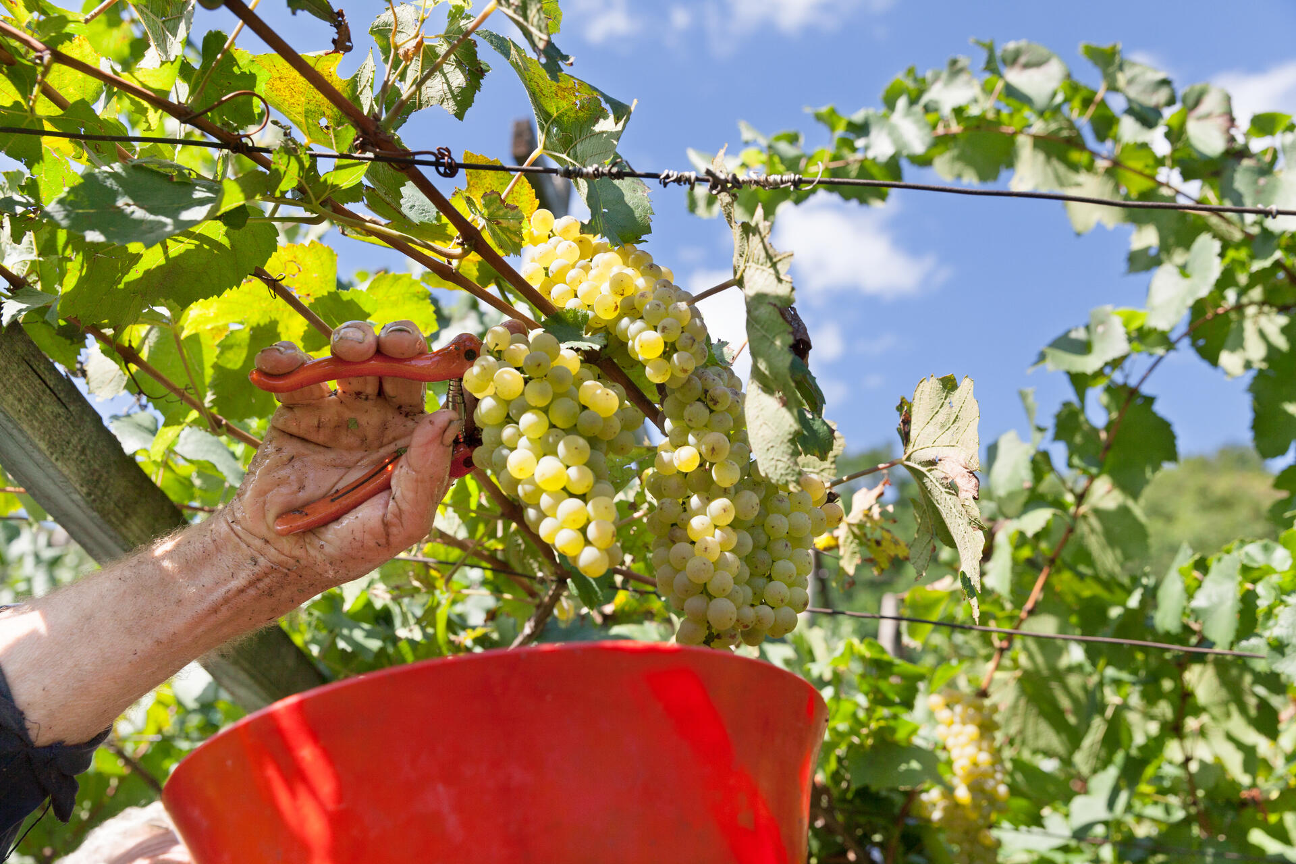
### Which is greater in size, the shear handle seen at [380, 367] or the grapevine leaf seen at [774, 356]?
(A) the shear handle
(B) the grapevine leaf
B

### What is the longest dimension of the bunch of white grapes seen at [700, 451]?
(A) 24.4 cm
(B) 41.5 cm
A

